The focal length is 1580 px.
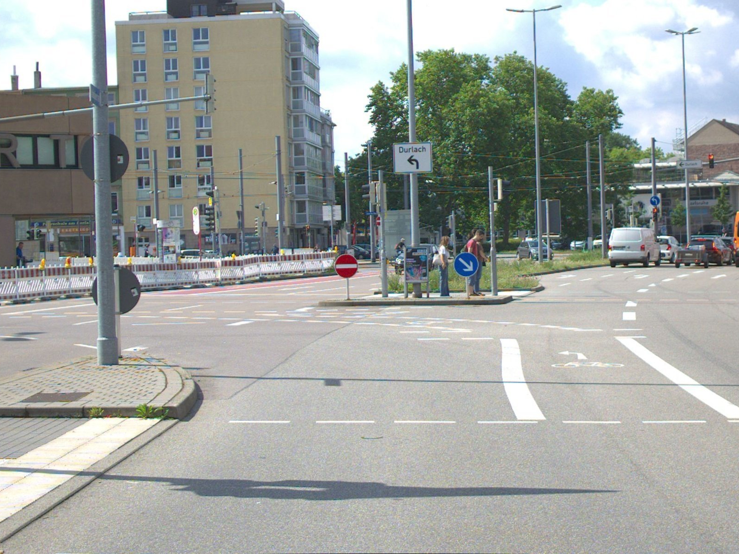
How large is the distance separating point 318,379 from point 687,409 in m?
4.94

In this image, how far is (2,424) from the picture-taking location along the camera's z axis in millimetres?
13302

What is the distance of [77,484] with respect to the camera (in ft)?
33.2

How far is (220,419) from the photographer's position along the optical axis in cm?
1407

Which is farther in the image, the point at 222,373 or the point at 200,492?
the point at 222,373

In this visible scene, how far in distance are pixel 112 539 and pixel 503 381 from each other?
31.9 ft

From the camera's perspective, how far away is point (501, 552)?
796 cm

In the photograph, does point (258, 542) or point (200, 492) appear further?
point (200, 492)

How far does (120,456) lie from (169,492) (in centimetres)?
146

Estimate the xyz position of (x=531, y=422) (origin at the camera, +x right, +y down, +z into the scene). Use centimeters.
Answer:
(140, 125, 1366)

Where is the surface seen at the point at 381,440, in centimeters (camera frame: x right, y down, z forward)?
(10, 129, 1255)

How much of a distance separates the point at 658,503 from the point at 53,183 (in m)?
55.3

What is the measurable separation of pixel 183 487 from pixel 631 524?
118 inches

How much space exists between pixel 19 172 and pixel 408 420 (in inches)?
1964

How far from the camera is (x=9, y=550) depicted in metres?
7.99

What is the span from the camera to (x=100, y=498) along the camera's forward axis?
9710 mm

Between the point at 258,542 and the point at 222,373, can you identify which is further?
the point at 222,373

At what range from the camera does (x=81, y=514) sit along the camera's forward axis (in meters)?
9.08

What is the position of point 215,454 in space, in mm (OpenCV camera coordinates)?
(-1131, 1303, 11662)

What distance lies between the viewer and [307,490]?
10000mm

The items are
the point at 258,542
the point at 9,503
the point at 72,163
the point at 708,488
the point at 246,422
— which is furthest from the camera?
the point at 72,163

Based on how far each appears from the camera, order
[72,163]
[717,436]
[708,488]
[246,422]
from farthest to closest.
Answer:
[72,163] > [246,422] > [717,436] > [708,488]

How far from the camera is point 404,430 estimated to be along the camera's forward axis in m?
13.1
